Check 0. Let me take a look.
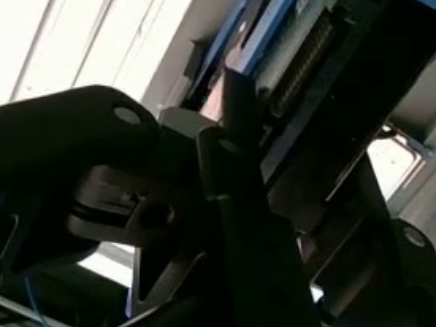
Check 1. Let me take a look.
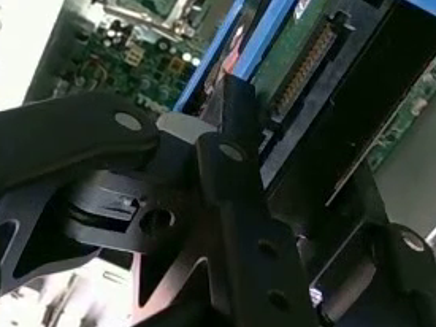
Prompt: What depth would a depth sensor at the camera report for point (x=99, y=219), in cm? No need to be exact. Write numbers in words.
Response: eleven centimetres

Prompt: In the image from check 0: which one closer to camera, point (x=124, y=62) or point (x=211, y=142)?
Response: point (x=211, y=142)

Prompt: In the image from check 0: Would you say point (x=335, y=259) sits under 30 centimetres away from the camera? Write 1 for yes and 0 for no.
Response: 1

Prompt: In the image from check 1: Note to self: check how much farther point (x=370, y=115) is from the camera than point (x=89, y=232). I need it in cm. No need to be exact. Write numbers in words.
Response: two centimetres

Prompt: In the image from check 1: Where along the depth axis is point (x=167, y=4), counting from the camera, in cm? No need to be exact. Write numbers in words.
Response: forty-four centimetres

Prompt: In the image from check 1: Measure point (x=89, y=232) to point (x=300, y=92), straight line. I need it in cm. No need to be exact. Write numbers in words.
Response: six centimetres

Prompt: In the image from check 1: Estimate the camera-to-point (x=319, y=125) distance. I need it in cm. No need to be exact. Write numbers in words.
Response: thirteen centimetres

